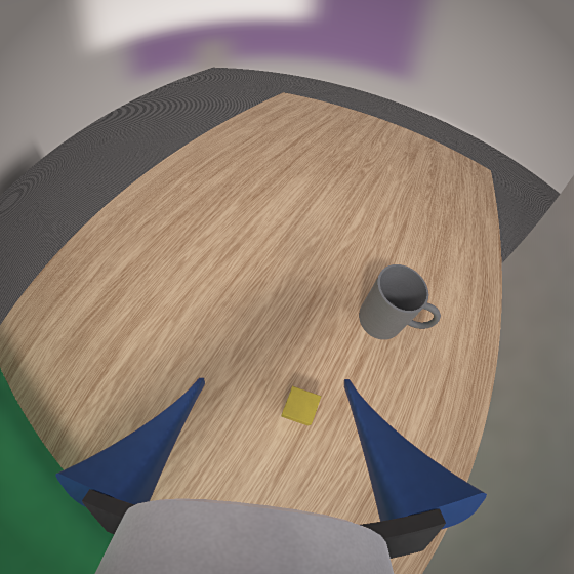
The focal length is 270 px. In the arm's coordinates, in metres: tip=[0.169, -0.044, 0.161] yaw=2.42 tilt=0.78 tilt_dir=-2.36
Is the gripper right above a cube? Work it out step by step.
Cube: at (300, 406)
Where the gripper would land if it went straight down: (273, 417)
Gap right in the picture ≈ 0.031 m
Gap up in the picture ≈ 0.010 m
Picture right, in the arm's axes = (cos(yaw), sin(yaw)) = (cos(2.42), sin(2.42)) = (-0.751, 0.661)
Picture up, in the arm's axes = (-sin(yaw), cos(yaw)) = (-0.661, -0.751)
Move = gap right × picture right + gap up × picture up = 0.031 × (-0.751, 0.661) + 0.010 × (-0.661, -0.751) = (-0.030, 0.013) m
Goal = tip + move = (0.169, -0.044) + (-0.030, 0.013) = (0.139, -0.031) m
Length of the move = √((-0.030)² + 0.013²) = 0.033 m
Lined up (within 0.02 m)? 0.033 ≥ 0.02, so no
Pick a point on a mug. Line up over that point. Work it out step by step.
Mug: at (401, 295)
Where the gripper would land if it went straight down: (273, 417)
Gap right in the picture ≈ 0.184 m
Gap up in the picture ≈ 0.165 m
Picture right, in the arm's axes = (cos(yaw), sin(yaw)) = (cos(2.42), sin(2.42)) = (-0.751, 0.661)
Picture up, in the arm's axes = (-sin(yaw), cos(yaw)) = (-0.661, -0.751)
Move = gap right × picture right + gap up × picture up = 0.184 × (-0.751, 0.661) + 0.165 × (-0.661, -0.751) = (-0.247, -0.002) m
Goal = tip + move = (0.169, -0.044) + (-0.247, -0.002) = (-0.078, -0.046) m
Length of the move = √((-0.247)² + (-0.002)²) = 0.247 m
Lined up before moving (within 0.02 m)? 0.247 ≥ 0.02, so no
